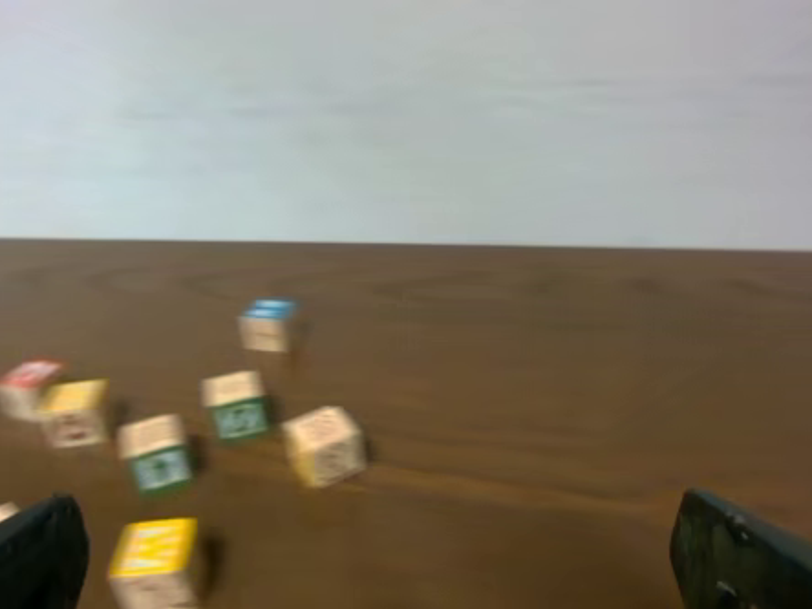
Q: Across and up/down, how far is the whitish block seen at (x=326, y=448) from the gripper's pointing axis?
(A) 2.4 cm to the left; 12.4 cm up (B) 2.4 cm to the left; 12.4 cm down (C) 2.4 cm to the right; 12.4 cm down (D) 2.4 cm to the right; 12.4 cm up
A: B
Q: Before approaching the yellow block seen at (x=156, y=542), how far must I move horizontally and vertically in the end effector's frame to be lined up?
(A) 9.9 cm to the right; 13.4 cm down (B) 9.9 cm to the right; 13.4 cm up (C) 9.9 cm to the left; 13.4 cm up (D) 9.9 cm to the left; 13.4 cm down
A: D
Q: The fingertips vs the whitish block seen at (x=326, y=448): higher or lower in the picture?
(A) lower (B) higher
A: A
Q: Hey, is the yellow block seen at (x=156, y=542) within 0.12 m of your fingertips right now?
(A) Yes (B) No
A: B
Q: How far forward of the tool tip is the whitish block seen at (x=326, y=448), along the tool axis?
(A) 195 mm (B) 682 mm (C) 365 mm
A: A
